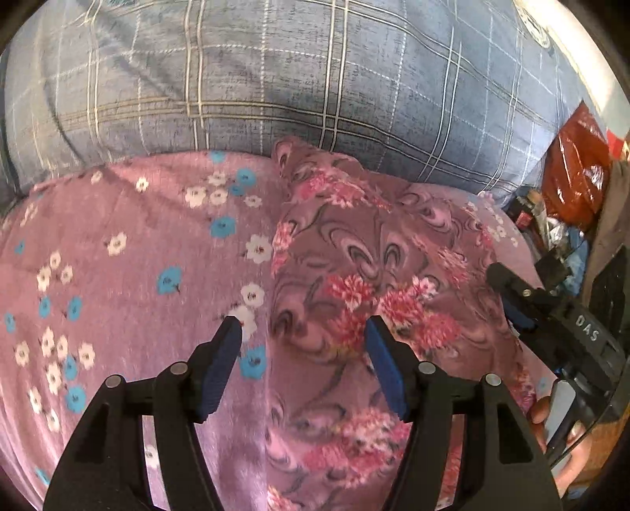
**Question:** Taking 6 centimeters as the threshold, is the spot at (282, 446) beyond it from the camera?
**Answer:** yes

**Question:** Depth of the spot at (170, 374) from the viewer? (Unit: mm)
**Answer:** 68

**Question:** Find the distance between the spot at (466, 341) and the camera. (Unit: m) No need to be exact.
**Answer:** 0.12

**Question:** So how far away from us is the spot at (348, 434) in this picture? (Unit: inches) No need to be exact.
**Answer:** 4

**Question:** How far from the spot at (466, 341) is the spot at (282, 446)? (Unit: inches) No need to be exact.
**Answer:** 5

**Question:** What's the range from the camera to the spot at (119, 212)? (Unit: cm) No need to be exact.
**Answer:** 20

